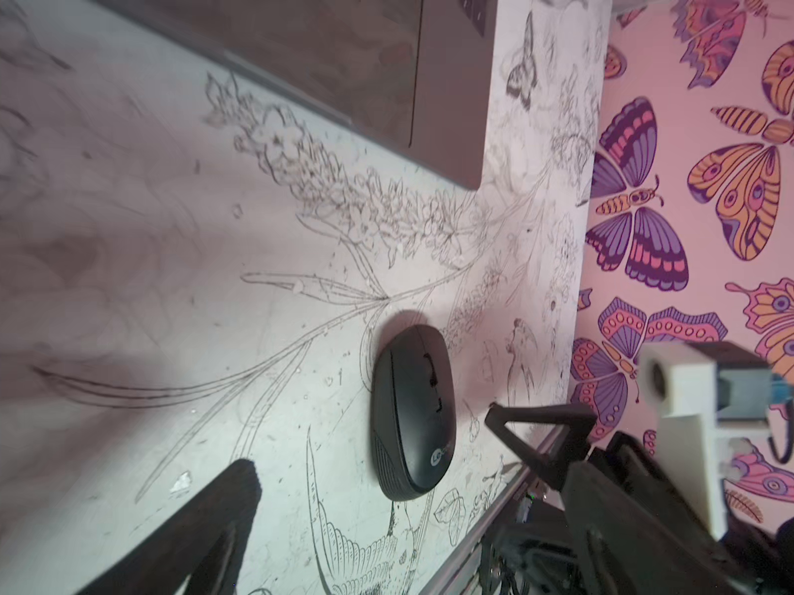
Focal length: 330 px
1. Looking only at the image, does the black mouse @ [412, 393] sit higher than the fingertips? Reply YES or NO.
YES.
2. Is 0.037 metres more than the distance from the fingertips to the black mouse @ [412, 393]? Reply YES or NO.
NO.
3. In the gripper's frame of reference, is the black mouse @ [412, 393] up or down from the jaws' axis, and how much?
Down: 0.039 metres.
